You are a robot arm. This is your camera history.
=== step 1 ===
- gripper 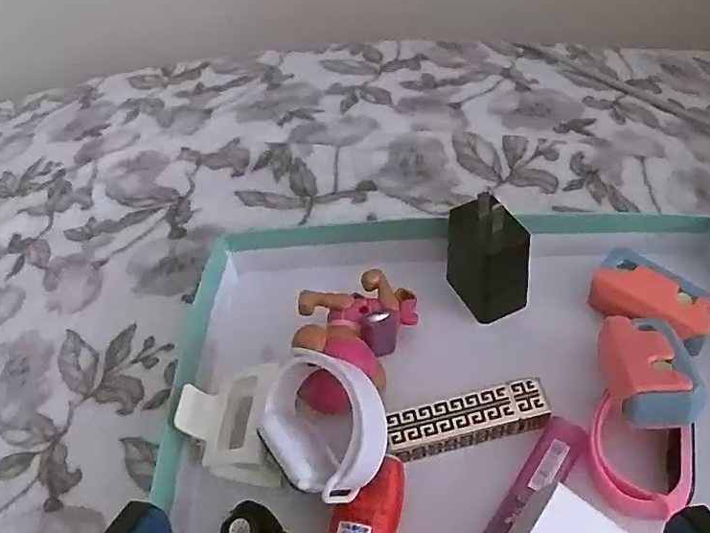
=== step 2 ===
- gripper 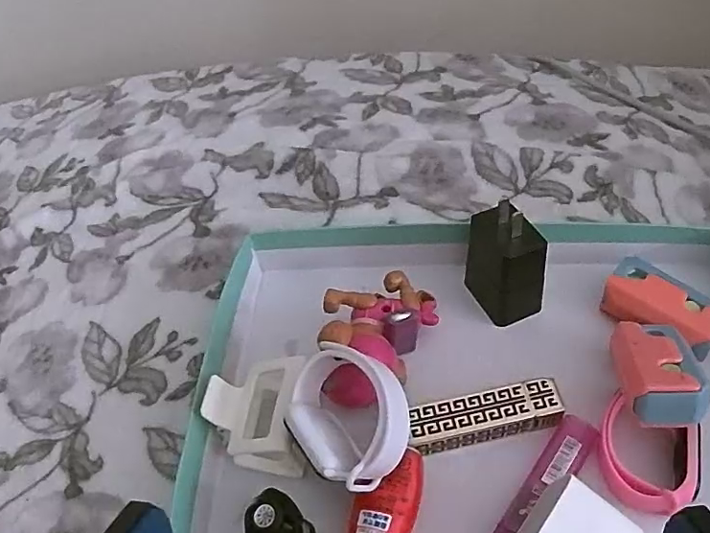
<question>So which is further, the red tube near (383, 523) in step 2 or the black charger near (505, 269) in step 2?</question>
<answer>black charger</answer>
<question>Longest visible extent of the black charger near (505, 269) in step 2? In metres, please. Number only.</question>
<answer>0.067</answer>
